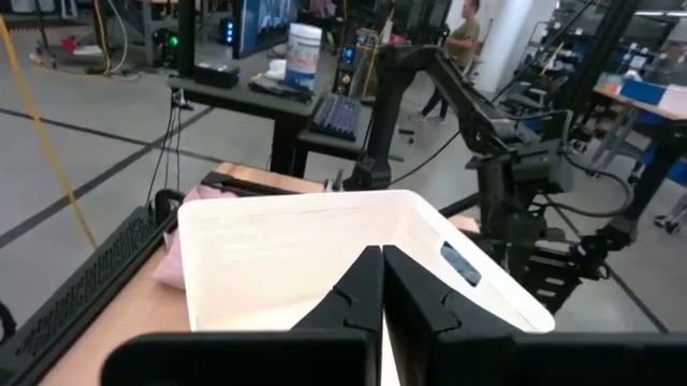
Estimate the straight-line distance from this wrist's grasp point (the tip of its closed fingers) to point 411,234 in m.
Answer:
0.486

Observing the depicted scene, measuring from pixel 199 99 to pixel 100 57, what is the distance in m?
4.033

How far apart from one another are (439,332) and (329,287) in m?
0.564

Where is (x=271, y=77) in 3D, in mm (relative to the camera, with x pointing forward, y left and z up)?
(1228, 266, 421)

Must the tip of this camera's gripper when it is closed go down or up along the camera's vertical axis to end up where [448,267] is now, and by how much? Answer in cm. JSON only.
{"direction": "down", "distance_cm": 8.8}

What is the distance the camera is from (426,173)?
3405mm

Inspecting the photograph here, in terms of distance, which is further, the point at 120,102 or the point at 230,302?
the point at 120,102

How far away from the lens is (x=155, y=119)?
10.481ft

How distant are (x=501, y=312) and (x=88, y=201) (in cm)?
236.1

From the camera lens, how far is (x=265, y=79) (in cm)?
117.1

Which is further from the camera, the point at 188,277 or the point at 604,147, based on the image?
the point at 604,147

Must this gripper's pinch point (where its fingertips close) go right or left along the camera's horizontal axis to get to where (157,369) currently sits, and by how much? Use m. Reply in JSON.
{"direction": "left", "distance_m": 0.030}

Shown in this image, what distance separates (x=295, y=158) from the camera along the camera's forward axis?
117.0 centimetres

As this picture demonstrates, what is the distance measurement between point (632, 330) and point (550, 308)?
5.467 ft

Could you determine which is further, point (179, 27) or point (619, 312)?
point (619, 312)

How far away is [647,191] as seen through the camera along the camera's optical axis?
0.799m

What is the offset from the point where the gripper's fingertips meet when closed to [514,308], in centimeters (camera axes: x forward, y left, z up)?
(31.2, -19.6, -11.7)

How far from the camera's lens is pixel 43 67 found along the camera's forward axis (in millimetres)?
3723

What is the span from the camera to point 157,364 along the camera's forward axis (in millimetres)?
36

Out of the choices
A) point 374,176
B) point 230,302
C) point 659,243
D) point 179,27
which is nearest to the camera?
point 230,302

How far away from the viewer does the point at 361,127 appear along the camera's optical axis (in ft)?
4.148

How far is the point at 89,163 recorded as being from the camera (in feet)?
7.787

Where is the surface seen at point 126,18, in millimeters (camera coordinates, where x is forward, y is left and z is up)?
(4355, 2790, 2256)

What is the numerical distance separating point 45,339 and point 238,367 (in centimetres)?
97.2

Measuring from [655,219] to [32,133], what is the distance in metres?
5.567

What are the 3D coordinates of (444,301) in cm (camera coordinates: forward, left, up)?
(6.9, -2.0, -2.1)

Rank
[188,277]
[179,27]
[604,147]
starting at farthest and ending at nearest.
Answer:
[604,147] → [179,27] → [188,277]
